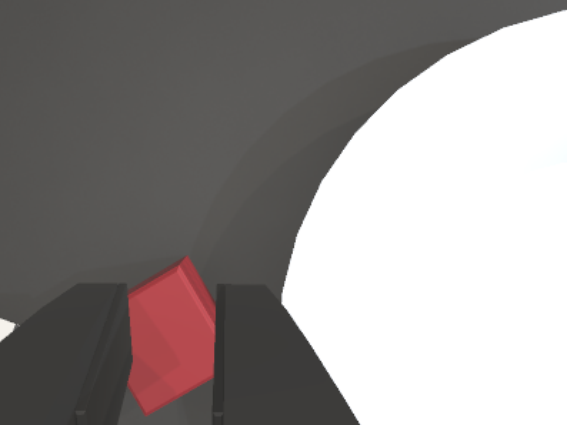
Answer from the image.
In this image, the depth of the block @ (170, 335) is roughly 114 millimetres.
Straight-line distance, the plate @ (509, 273) to the block @ (170, 335): 78 millimetres.
The plate @ (509, 273) sits 131 millimetres from the camera.
Measured in 3D, the distance from the spot at (310, 177) to the spot at (344, 181) is 15 millimetres.
In this image, the depth of the spot at (424, 360) is roughly 131 millimetres.
